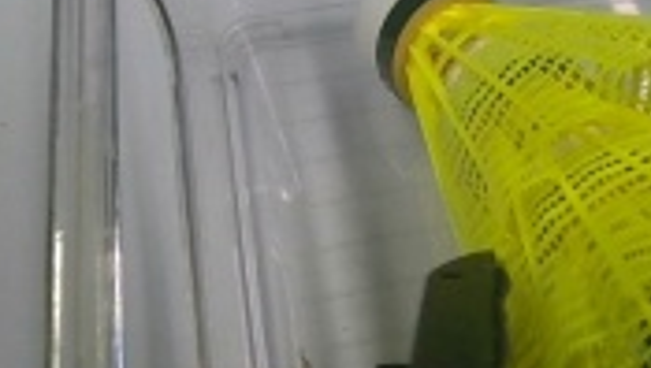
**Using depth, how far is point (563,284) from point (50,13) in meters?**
Around 0.156 m.

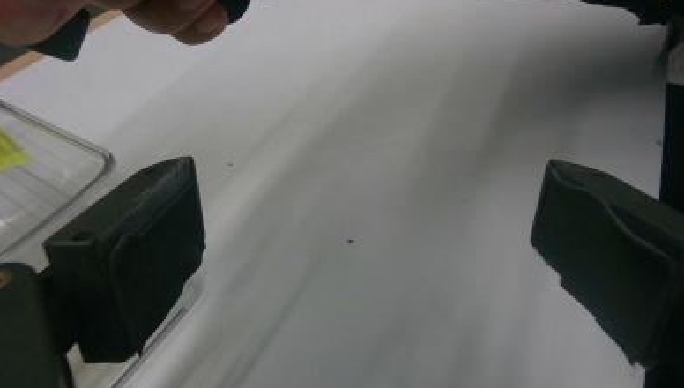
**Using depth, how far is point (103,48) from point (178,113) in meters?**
Around 0.175 m.

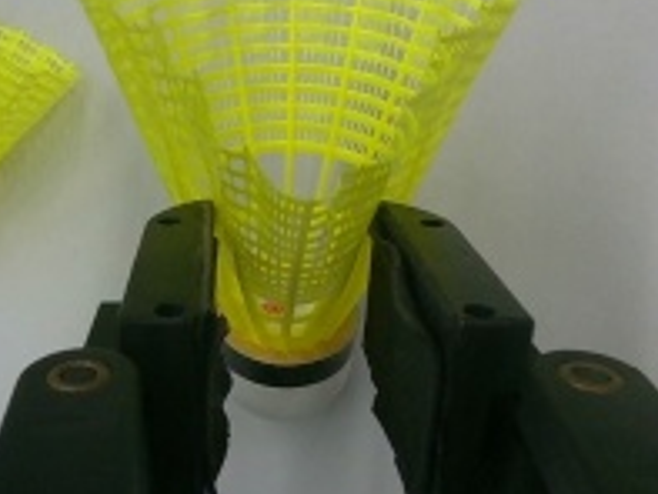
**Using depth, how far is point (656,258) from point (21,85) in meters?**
Around 0.139 m.

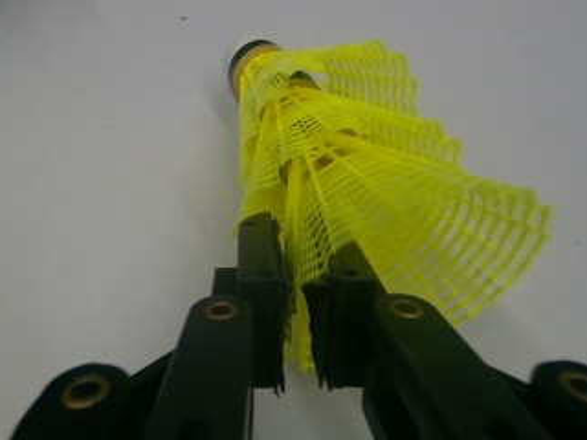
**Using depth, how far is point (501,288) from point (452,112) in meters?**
Around 0.091 m.

